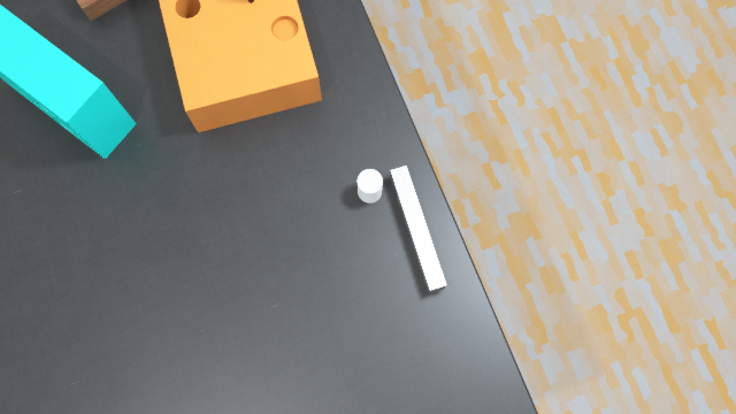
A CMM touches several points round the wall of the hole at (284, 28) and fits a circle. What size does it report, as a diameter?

0.025 meters

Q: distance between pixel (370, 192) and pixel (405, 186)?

0.037 meters

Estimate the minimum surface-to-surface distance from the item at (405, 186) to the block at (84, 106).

0.252 meters

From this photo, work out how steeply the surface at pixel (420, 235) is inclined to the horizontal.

1 deg

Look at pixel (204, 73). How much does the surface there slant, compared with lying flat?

0 deg

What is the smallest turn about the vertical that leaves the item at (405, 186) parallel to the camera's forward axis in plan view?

17 deg

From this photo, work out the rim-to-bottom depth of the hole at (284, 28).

0.008 meters

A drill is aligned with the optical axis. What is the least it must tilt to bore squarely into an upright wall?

76 deg

